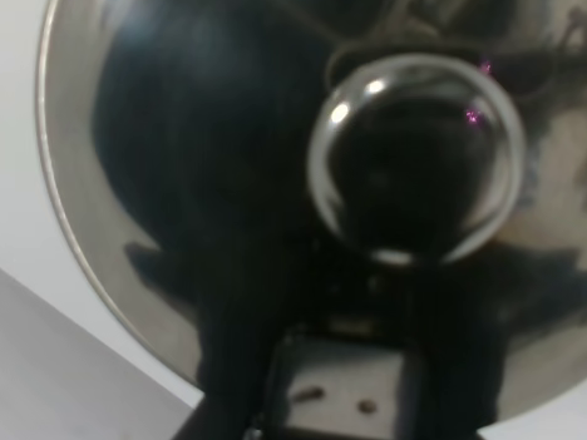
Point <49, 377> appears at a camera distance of 38.1 centimetres.
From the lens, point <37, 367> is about 38.2 centimetres away.
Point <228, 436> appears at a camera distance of 9.4 centimetres.
